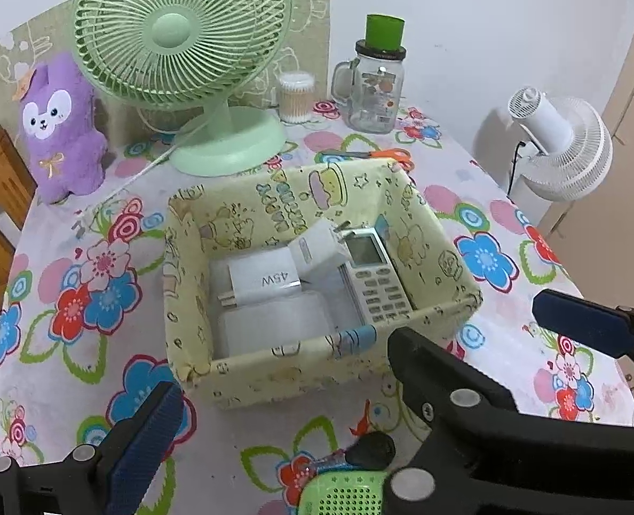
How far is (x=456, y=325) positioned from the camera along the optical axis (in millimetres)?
209

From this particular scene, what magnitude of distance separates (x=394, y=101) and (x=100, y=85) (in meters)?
0.39

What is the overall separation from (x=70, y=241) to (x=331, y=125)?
1.378 ft

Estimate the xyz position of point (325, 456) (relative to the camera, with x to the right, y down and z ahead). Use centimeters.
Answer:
(0.7, 15.0, 21.6)

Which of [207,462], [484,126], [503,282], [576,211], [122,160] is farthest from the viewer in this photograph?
[576,211]

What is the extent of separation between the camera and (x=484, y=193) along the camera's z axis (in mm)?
419

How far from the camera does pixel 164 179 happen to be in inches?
16.12

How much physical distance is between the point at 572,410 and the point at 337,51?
620 mm

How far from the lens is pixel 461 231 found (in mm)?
367

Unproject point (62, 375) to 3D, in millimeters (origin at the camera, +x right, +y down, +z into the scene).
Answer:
(-251, 109, 235)

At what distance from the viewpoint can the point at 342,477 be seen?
0.20 m

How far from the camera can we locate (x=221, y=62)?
26.6 centimetres

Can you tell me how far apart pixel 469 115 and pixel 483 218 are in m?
0.48

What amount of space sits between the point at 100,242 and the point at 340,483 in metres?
0.37

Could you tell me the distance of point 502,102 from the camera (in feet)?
2.31

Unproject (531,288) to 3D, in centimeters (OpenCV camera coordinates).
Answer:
(25.0, 2.9, 32.2)

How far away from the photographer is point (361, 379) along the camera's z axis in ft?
0.84

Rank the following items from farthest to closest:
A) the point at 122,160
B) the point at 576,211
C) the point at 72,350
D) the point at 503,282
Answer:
the point at 576,211 > the point at 122,160 > the point at 503,282 > the point at 72,350

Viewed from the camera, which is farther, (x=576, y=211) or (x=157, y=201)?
(x=576, y=211)

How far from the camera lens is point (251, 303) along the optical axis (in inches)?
10.17

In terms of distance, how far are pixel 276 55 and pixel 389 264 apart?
16.08 inches

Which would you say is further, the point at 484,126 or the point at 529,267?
the point at 484,126

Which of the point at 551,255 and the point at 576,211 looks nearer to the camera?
the point at 551,255
